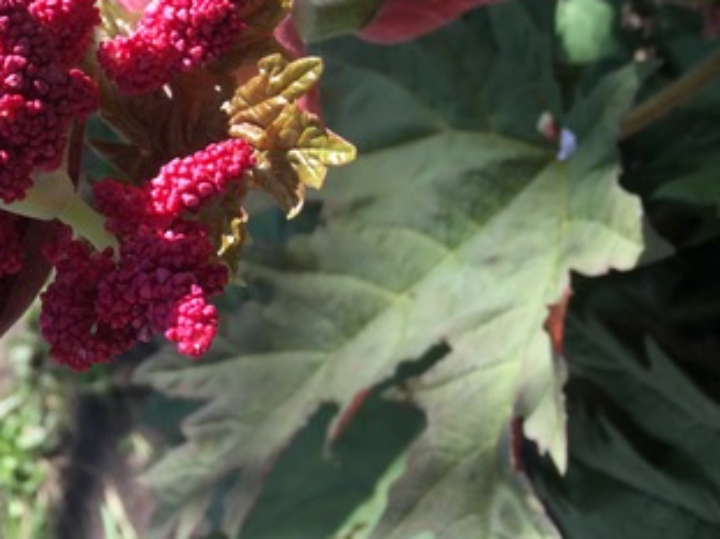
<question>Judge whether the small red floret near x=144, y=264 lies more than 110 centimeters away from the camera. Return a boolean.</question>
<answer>false</answer>
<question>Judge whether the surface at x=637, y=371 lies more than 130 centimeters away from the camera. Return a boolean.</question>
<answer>false</answer>
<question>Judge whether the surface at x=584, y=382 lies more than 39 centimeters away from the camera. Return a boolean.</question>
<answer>true</answer>
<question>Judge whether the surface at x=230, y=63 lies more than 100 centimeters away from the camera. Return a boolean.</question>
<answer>false</answer>
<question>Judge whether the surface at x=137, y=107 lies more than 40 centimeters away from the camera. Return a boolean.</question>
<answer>true</answer>
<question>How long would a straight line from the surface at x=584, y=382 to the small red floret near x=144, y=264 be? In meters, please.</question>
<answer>~0.283 meters</answer>
